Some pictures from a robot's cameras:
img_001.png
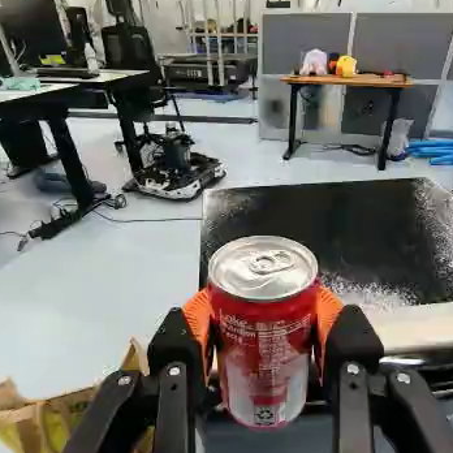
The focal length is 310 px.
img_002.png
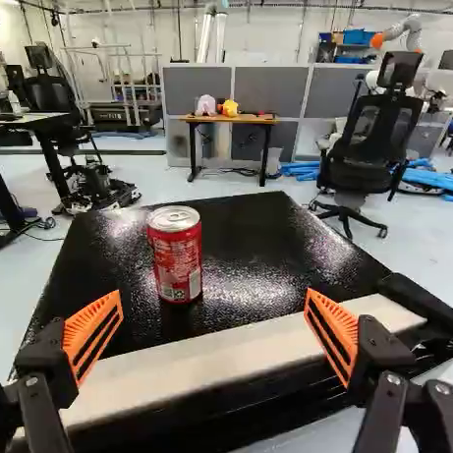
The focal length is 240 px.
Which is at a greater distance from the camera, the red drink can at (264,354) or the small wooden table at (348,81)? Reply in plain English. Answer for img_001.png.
Between the red drink can at (264,354) and the small wooden table at (348,81), the object deeper in the scene is the small wooden table.
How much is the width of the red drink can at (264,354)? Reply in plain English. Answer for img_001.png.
The red drink can at (264,354) measures 0.05 meters across.
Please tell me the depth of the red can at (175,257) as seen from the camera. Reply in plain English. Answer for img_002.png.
Relative to the camera, the red can at (175,257) sits at a depth of 0.25 meters.
